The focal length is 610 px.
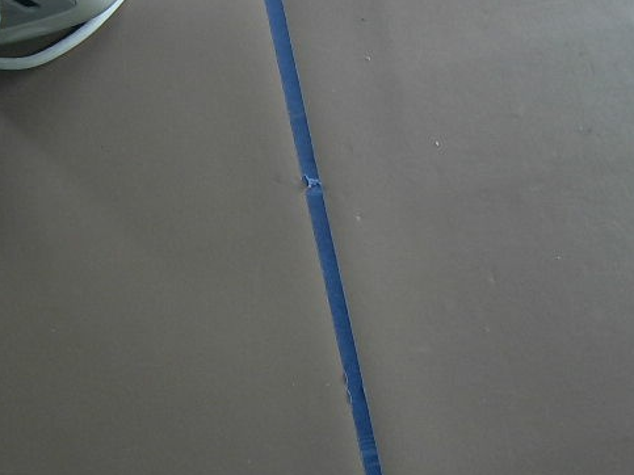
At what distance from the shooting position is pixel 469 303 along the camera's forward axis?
1.199 ft

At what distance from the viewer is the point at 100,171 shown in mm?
358

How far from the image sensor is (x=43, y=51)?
0.345 metres

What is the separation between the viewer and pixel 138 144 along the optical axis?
35.7 centimetres

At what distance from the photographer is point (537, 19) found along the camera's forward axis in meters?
0.351

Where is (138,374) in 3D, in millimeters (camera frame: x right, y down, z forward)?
(-107, 82, 368)

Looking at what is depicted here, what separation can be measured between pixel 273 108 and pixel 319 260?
9.4 centimetres

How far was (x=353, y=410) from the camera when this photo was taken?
370 millimetres

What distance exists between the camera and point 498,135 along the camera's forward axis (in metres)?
0.357

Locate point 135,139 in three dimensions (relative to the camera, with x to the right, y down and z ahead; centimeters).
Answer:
(-10.7, -5.8, 35.6)

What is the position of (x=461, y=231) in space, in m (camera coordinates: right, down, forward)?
(0.085, -0.004, 0.362)

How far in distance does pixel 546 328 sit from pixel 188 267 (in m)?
0.216

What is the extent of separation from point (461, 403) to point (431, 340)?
0.138 ft

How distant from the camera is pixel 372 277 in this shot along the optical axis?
0.364m

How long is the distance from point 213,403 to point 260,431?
0.033 metres

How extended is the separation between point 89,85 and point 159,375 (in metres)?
0.177

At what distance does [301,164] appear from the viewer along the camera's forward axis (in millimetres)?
358

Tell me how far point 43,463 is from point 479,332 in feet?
0.897
